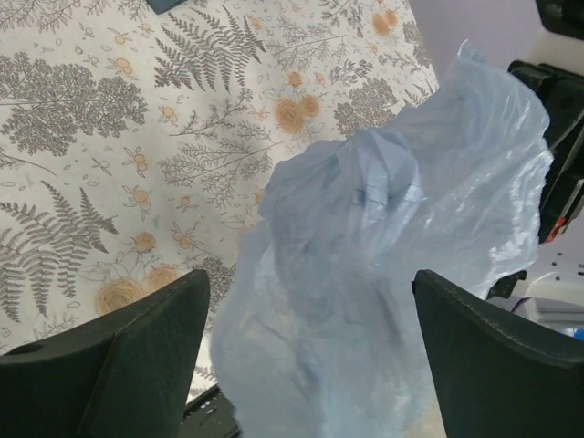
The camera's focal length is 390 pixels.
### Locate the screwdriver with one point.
not in this picture

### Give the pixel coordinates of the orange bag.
not in the image

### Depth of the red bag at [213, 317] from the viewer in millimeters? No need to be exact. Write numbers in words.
not in the image

